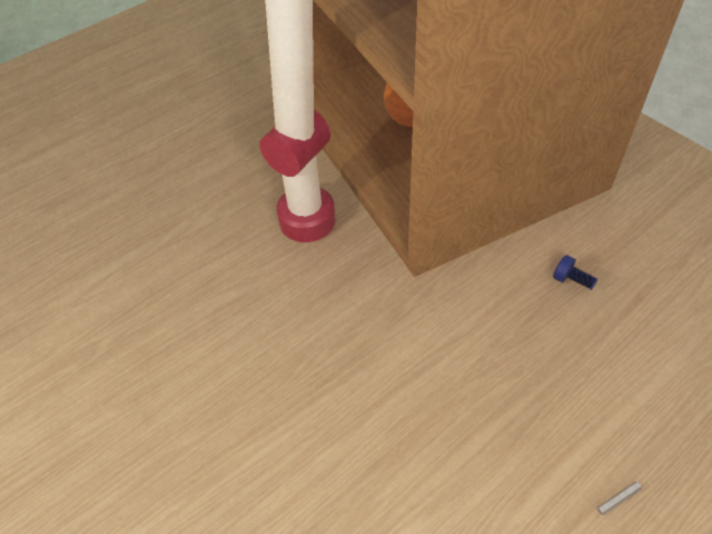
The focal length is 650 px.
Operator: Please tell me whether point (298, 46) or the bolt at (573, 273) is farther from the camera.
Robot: The bolt at (573, 273).
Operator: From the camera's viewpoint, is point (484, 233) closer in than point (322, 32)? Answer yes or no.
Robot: Yes.
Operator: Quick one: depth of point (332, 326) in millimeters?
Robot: 705 mm.
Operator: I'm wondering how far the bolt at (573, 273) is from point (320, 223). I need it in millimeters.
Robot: 289 mm.
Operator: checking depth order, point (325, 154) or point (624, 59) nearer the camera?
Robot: Point (624, 59).
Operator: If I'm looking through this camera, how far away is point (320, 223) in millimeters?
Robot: 756 mm.
